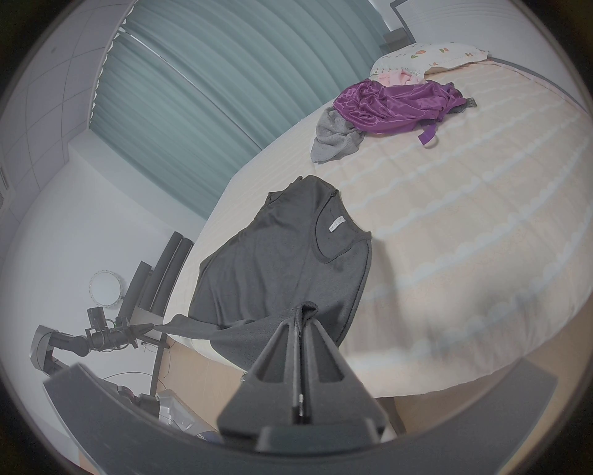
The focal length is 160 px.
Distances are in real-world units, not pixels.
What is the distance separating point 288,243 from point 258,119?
158.5 centimetres

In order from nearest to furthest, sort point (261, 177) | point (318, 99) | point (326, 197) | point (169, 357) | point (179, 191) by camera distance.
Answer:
point (326, 197) → point (261, 177) → point (318, 99) → point (169, 357) → point (179, 191)

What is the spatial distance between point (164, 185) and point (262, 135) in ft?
5.854

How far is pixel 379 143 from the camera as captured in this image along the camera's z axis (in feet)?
1.071

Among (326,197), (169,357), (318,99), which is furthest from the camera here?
(169,357)

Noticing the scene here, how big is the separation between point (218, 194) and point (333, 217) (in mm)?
2275

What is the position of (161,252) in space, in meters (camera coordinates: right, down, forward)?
(-1.915, 0.210, 1.864)

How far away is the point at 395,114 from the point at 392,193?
21.4cm

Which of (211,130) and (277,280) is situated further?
(211,130)

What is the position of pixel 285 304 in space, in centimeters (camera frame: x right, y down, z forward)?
(-1.8, 10.9, 25.0)

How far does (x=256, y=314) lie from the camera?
0.907 feet

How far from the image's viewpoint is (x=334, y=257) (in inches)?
9.48

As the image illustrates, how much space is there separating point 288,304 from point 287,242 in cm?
13.7

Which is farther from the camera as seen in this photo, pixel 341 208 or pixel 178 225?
pixel 178 225

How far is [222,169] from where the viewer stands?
1.803m

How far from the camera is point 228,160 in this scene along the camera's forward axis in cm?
170.6

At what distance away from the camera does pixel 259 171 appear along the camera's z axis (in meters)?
0.875

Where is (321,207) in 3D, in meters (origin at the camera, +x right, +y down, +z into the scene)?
(0.052, -0.063, 0.326)

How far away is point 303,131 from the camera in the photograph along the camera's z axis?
2.606 feet

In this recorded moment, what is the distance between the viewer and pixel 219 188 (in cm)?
205.0

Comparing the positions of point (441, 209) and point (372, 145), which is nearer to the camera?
point (441, 209)

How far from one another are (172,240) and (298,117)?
7.400 feet

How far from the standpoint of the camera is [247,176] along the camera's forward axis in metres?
1.028
